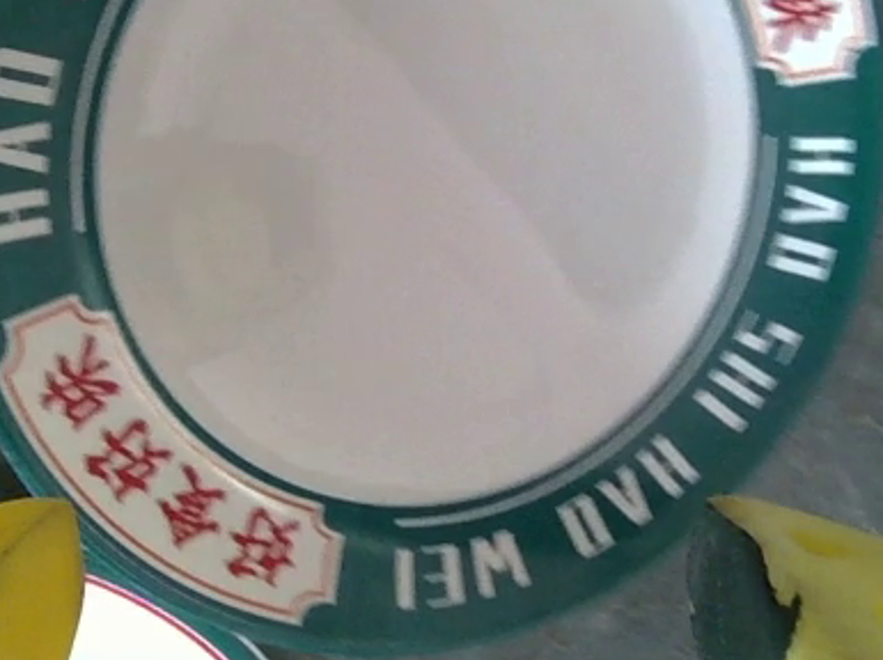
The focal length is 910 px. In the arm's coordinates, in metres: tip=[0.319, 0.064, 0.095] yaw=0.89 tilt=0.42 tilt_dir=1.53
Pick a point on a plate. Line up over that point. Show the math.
Plate: at (407, 138)
Going straight down, the gripper lands at: (237, 329)
Offset right in the image ≈ 0.034 m
Offset up in the image ≈ 0.033 m
Image right, in the arm's axes = (cos(yaw), sin(yaw)) = (cos(0.89), sin(0.89)) = (0.629, 0.777)
Image up, in the arm's axes = (-sin(yaw), cos(yaw)) = (-0.777, 0.629)
Move = offset right × image right + offset up × image up = 0.034 × (0.629, 0.777) + 0.033 × (-0.777, 0.629) = (-0.004, 0.047) m
Target = tip + move = (0.319, 0.064) + (-0.004, 0.047) = (0.315, 0.111) m
Length of the move = √((-0.004)² + 0.047²) = 0.047 m
Lined up to begin with (within 0.02 m)? 0.047 ≥ 0.02, so no
